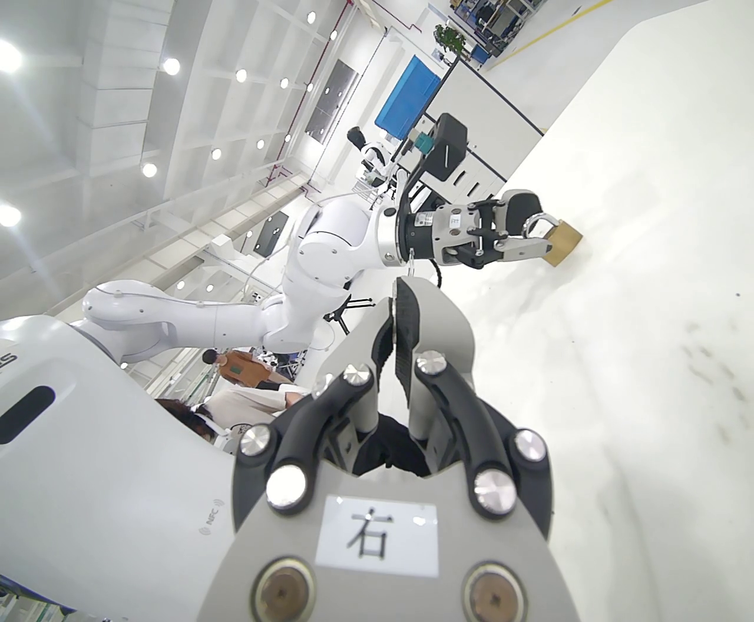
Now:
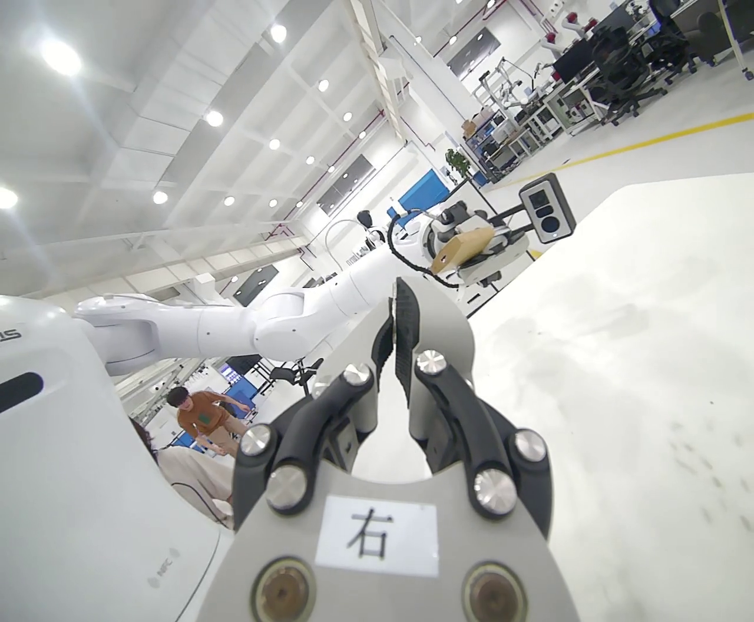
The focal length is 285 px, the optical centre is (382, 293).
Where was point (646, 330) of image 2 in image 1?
[663, 208]
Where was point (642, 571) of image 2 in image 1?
[643, 495]
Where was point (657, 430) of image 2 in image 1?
[669, 333]
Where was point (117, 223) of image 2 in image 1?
[120, 208]
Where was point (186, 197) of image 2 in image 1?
[174, 161]
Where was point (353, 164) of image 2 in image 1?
[332, 74]
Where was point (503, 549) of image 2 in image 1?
on the gripper
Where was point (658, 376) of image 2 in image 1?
[675, 265]
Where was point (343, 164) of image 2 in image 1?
[321, 77]
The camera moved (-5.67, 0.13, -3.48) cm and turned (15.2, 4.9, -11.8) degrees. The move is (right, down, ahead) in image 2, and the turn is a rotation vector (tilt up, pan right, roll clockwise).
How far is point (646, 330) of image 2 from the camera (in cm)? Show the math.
Match in image 1: (663, 208)
Lens distortion: too large to triangulate
Depth ≈ 28.3 cm
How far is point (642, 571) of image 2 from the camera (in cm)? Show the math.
Match in image 1: (643, 495)
Lens distortion: too large to triangulate
Depth ≈ 15.4 cm
